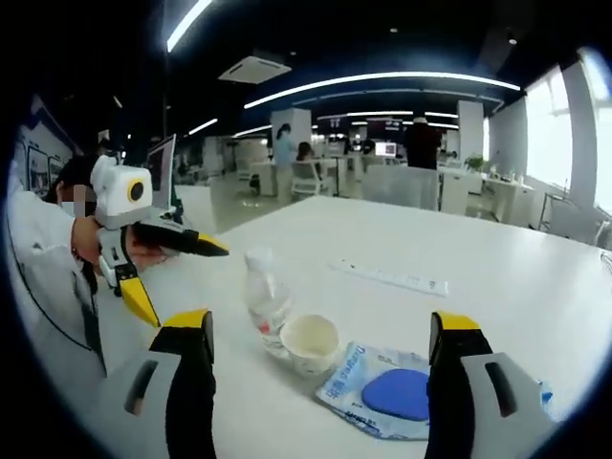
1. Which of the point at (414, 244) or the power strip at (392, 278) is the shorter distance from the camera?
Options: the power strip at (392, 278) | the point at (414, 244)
the power strip at (392, 278)
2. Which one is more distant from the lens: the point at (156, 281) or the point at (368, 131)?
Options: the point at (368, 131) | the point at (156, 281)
the point at (368, 131)
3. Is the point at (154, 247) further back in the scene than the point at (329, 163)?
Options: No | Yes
No
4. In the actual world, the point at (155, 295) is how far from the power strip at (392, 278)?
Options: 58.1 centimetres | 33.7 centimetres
58.1 centimetres
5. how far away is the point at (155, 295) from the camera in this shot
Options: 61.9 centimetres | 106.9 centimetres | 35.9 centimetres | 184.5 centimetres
35.9 centimetres
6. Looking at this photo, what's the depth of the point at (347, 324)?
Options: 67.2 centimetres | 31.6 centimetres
31.6 centimetres
